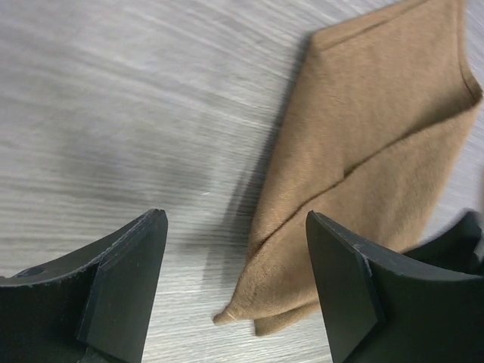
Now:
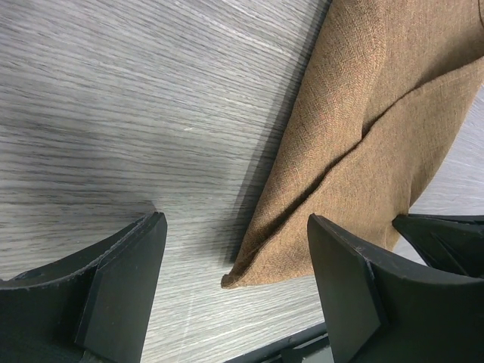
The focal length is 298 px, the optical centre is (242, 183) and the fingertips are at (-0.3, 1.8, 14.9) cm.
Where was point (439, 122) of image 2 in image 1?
[430, 171]
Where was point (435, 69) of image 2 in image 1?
[421, 124]
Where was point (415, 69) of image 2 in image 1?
[400, 124]
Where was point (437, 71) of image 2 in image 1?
[423, 125]
